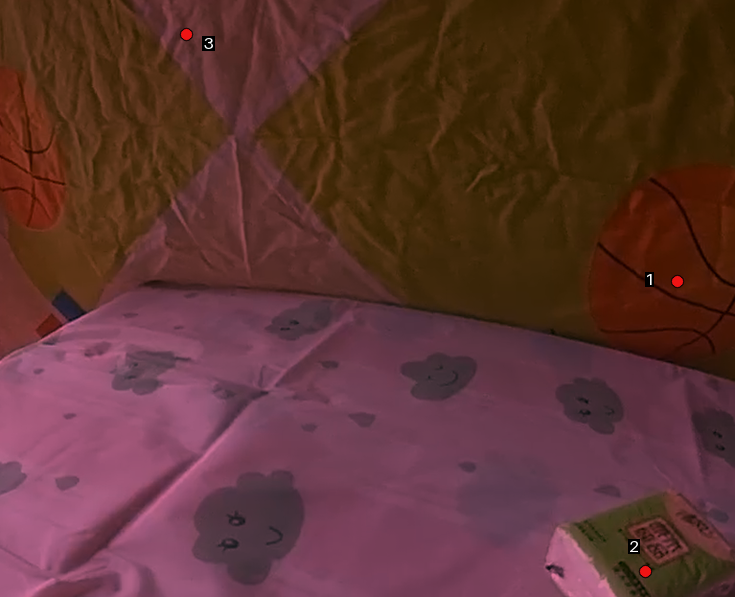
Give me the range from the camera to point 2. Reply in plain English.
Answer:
Around 7 in.
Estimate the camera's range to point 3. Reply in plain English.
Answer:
15 in or so.
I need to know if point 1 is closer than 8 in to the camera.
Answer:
no
